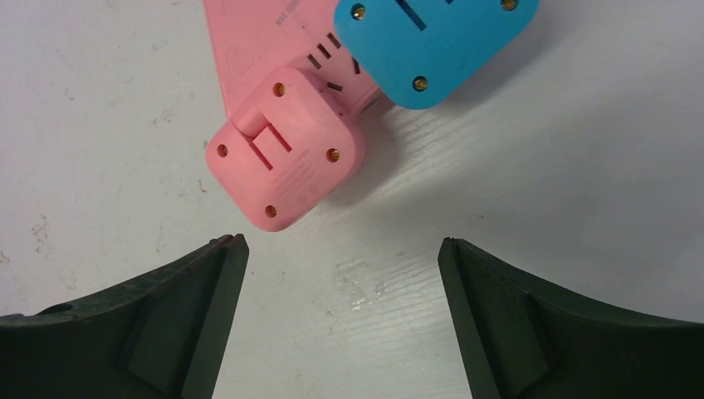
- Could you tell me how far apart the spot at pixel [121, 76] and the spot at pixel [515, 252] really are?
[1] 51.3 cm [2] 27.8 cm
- 2
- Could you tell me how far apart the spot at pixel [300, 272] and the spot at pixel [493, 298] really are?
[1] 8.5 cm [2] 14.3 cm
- 2
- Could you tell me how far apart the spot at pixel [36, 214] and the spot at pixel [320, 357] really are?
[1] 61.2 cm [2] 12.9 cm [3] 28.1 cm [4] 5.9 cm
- 3
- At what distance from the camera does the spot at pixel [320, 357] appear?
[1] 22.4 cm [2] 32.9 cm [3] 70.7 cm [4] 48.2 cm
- 1
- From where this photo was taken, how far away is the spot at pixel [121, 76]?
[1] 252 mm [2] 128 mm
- 1
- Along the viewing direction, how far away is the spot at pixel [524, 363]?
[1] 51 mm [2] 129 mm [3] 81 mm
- 3
